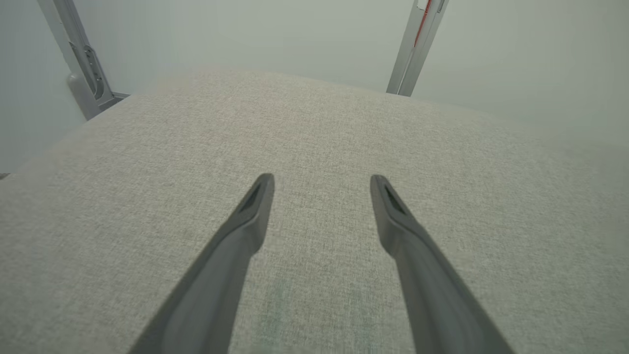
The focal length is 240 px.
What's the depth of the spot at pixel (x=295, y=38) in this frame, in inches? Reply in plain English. It's 26 inches away.
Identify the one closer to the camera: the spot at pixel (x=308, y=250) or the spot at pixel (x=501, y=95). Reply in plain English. Pretty sure it's the spot at pixel (x=308, y=250).
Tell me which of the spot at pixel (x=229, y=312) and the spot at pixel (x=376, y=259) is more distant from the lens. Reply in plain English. That's the spot at pixel (x=376, y=259).
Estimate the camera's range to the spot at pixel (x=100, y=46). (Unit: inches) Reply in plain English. Roughly 30 inches.
